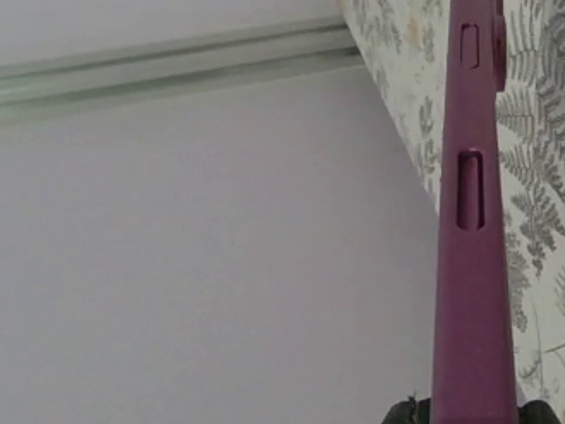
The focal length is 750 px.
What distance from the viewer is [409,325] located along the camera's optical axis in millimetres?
422

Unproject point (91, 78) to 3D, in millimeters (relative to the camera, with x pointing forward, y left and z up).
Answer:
(570, 131, 96)

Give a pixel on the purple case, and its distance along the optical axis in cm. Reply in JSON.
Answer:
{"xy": [476, 261], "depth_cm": 8.9}

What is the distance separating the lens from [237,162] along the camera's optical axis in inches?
20.60

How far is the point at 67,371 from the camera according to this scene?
42.9 cm

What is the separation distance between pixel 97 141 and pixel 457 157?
470 millimetres

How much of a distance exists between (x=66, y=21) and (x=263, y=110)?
14.7cm

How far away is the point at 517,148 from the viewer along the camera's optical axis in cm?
26.6

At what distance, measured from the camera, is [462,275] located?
0.088m

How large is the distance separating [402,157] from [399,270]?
98mm

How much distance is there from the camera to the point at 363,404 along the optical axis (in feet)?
1.294

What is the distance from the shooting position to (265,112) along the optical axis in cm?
55.6

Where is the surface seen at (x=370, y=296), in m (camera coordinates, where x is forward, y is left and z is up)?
(0.438, -0.052, -0.049)

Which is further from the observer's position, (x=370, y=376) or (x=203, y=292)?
(x=203, y=292)

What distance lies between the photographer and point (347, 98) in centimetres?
55.8

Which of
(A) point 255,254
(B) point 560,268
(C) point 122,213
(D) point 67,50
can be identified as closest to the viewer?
(B) point 560,268

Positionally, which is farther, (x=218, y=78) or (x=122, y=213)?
(x=218, y=78)

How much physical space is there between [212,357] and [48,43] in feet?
0.897
